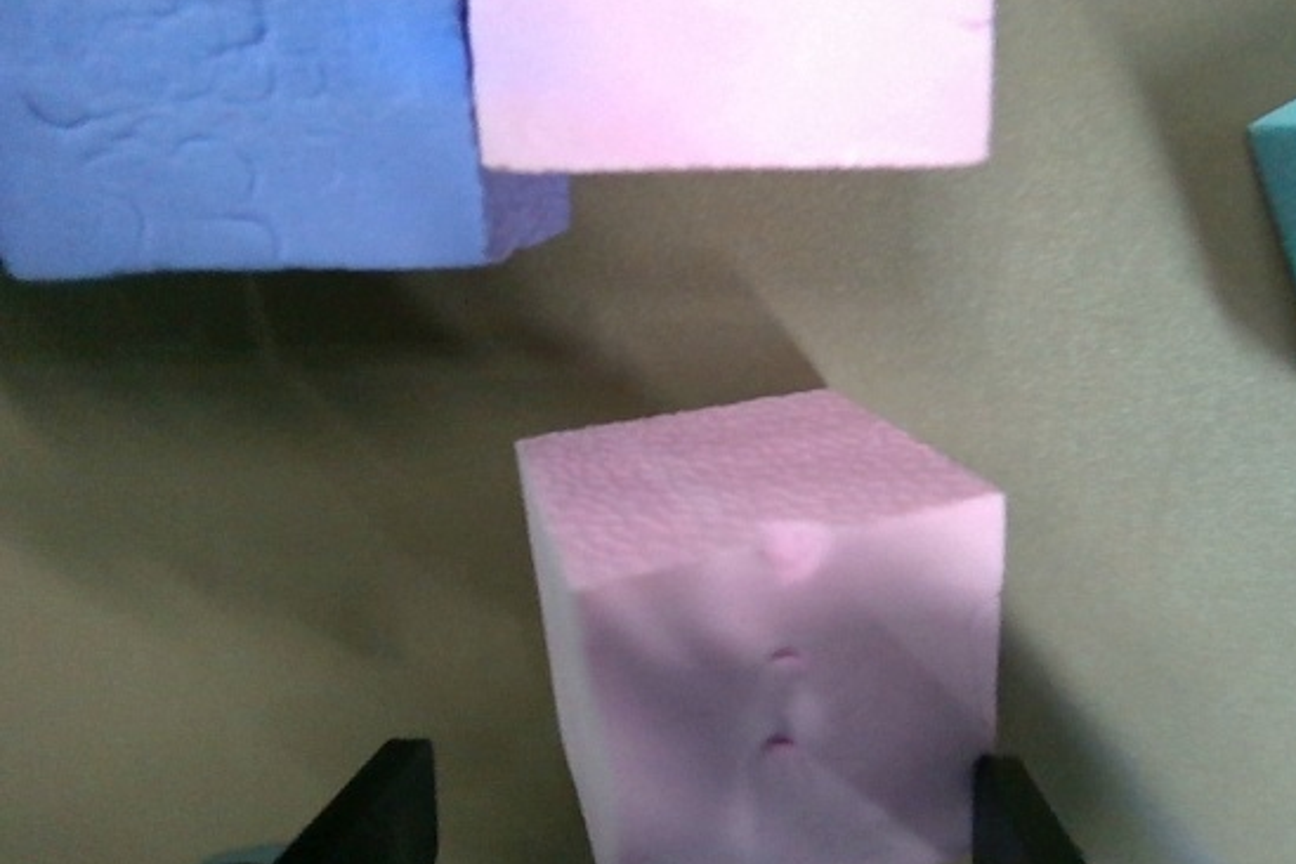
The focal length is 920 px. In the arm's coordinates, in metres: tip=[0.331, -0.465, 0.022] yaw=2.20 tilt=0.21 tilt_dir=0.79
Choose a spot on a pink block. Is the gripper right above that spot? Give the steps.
Pink block: at (768, 574)
Going straight down, the gripper lands at: (705, 795)
Gap right in the picture ≈ 0.011 m
Gap up in the picture ≈ 0.058 m
Picture right, in the arm's axes = (cos(yaw), sin(yaw)) = (cos(2.20), sin(2.20)) = (-0.589, 0.808)
Picture up, in the arm's axes = (-sin(yaw), cos(yaw)) = (-0.808, -0.589)
Move = gap right × picture right + gap up × picture up = 0.011 × (-0.589, 0.808) + 0.058 × (-0.808, -0.589) = (-0.053, -0.025) m
Goal = tip + move = (0.331, -0.465) + (-0.053, -0.025) = (0.278, -0.490) m
Distance to move = √((-0.053)² + (-0.025)²) = 0.059 m
Lined up (within 0.02 m)? 0.059 ≥ 0.02, so no
